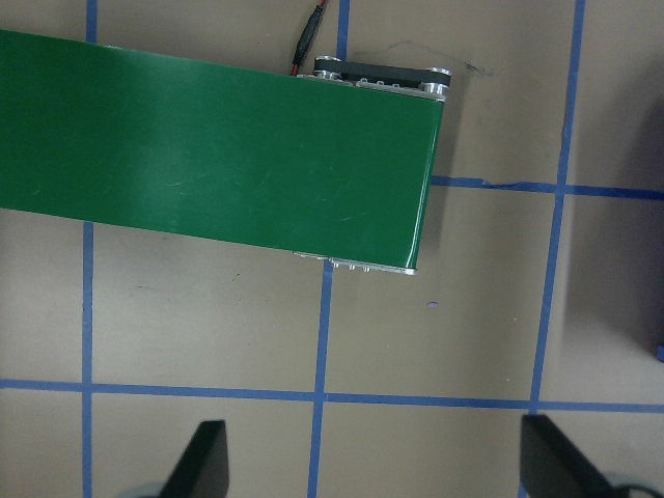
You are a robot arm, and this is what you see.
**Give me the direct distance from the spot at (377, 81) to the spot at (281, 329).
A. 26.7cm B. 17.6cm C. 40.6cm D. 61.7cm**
A. 26.7cm

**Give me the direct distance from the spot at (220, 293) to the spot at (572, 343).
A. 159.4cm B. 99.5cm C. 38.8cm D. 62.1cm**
C. 38.8cm

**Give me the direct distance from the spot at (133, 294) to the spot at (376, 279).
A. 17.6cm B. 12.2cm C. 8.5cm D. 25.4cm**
D. 25.4cm

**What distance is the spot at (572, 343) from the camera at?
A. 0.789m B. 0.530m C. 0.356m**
B. 0.530m

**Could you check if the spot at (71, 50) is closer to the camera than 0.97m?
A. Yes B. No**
A. Yes

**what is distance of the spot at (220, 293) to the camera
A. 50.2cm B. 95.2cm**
A. 50.2cm

